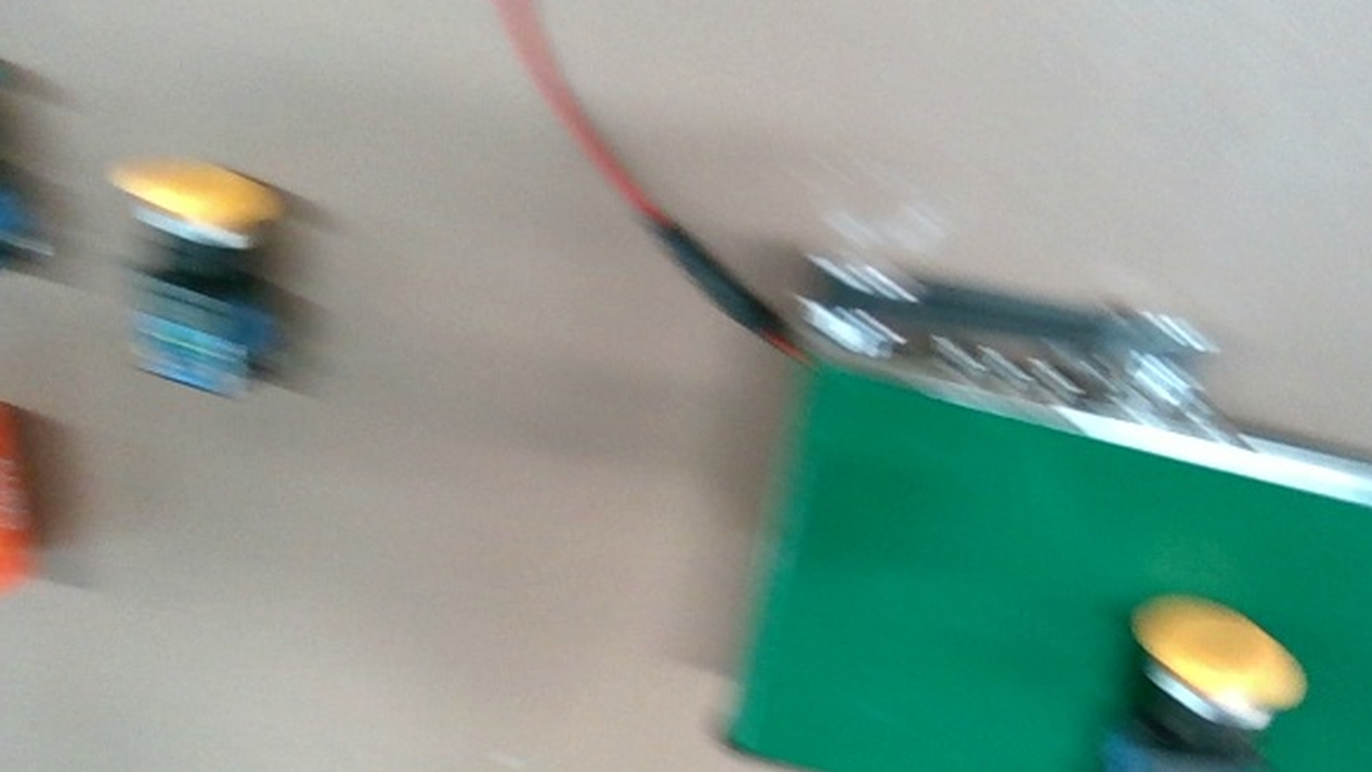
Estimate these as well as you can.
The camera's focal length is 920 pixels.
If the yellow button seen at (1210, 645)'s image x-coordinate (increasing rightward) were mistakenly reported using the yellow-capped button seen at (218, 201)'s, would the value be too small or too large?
too small
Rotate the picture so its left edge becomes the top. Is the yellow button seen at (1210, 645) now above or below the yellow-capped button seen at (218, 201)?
below
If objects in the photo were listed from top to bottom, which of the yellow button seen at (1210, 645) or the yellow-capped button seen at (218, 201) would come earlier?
the yellow-capped button
